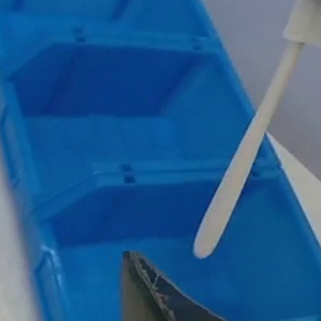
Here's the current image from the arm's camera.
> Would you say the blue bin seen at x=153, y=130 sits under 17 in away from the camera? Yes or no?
no
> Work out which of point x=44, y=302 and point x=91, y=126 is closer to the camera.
point x=44, y=302
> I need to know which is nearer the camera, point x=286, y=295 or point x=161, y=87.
point x=286, y=295
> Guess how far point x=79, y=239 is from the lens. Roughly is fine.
21 in
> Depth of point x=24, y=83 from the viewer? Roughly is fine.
22 in
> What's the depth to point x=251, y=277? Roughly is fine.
23 in
